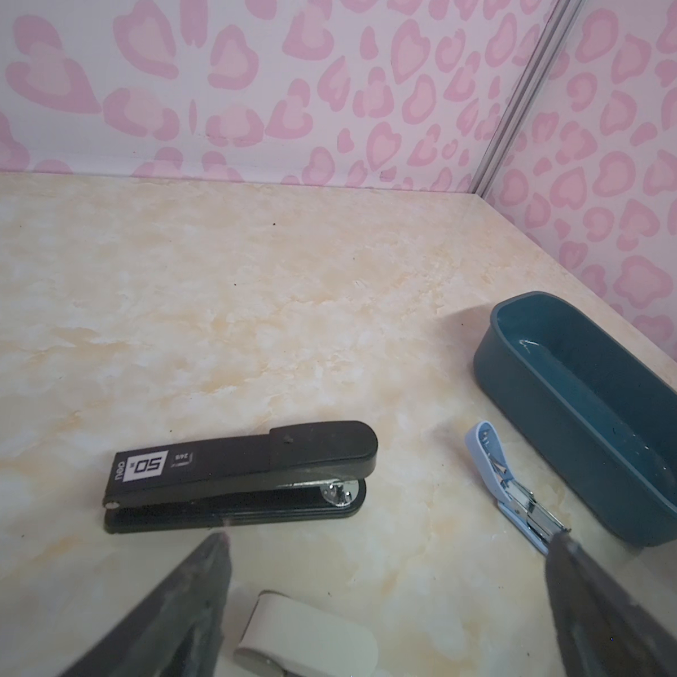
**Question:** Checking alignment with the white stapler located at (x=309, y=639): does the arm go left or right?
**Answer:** Left

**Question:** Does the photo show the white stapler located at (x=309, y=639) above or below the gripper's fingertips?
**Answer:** Below

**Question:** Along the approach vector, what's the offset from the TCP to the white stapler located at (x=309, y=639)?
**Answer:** About 1.5 in

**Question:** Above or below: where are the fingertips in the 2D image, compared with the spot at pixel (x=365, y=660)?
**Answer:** Above

